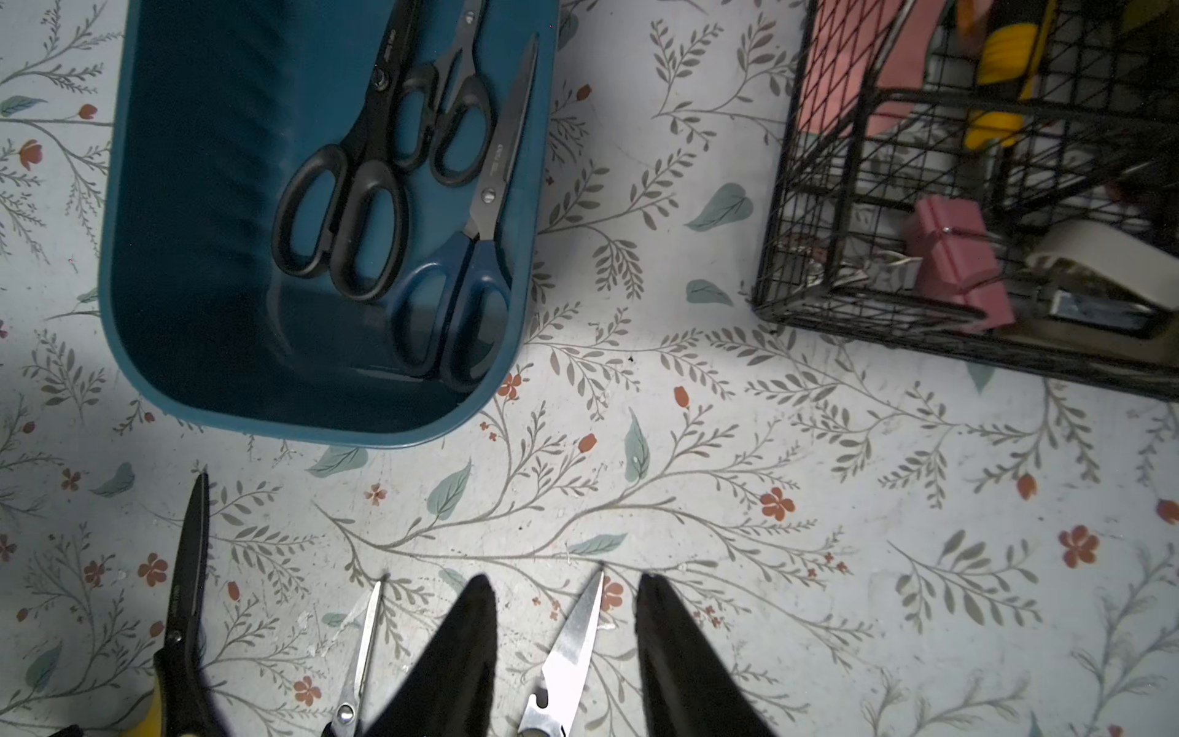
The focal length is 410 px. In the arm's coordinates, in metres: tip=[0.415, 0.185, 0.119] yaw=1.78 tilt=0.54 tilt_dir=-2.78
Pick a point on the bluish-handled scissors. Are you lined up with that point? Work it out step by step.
Bluish-handled scissors: at (464, 259)
Going straight down, the gripper lands at: (595, 489)
Error right in the image ≈ -0.066 m
Error up in the image ≈ 0.105 m
Image right, in the arm's axes = (cos(yaw), sin(yaw)) = (cos(1.78), sin(1.78)) = (-0.208, 0.978)
Image up, in the arm's axes = (-sin(yaw), cos(yaw)) = (-0.978, -0.208)
Move = error right × image right + error up × image up = -0.066 × (-0.208, 0.978) + 0.105 × (-0.978, -0.208) = (-0.089, -0.086) m
New position = tip + move = (0.415, 0.185) + (-0.089, -0.086) = (0.326, 0.099) m
Length of the move = √((-0.089)² + (-0.086)²) = 0.124 m
Lined up (within 0.02 m)? 0.124 ≥ 0.02, so no
